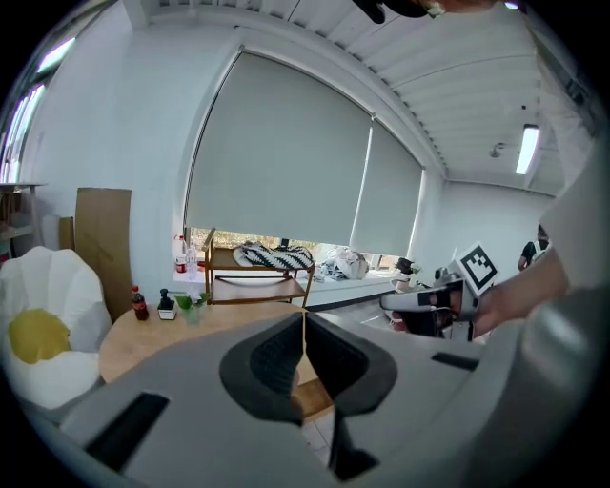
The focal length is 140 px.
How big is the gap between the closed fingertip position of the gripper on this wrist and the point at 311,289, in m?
1.279

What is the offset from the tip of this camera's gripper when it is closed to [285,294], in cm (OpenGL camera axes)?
(-14.1, -27.5, -80.6)

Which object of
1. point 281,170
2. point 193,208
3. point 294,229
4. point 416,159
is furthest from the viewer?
point 416,159

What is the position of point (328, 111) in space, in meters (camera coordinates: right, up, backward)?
(0.231, 1.358, -1.158)

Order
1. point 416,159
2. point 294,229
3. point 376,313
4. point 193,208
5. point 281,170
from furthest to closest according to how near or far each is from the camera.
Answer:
point 416,159 > point 376,313 > point 294,229 > point 281,170 > point 193,208

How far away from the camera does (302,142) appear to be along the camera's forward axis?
3.798 ft

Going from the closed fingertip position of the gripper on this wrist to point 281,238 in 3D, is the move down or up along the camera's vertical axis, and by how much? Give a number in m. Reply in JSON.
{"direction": "up", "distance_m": 0.104}

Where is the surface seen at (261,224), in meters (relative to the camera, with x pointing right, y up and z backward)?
(-0.375, 0.169, -1.192)

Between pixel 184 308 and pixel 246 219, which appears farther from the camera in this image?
pixel 246 219

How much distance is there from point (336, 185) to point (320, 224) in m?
0.445

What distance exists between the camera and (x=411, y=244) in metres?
2.273

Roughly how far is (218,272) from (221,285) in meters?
0.217

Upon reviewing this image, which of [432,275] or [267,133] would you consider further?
[432,275]

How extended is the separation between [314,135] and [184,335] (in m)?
1.687

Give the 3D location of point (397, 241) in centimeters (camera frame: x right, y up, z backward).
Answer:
(146.7, 4.3, -206.7)

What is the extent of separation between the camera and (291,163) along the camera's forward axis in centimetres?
117.0

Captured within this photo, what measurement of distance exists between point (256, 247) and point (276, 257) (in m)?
0.175

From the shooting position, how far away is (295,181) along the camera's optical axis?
4.034 ft

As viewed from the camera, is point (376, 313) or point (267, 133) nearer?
point (267, 133)

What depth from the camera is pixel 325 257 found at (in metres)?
1.683

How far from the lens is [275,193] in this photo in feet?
3.885

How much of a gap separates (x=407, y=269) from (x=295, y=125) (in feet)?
8.210

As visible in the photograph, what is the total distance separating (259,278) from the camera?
3.459 feet

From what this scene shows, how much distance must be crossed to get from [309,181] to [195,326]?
1332 millimetres

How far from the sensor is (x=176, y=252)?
835 mm

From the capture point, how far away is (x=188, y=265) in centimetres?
88.6

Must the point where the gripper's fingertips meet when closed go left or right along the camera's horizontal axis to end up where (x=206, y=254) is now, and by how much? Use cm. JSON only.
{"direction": "left", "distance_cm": 47.8}
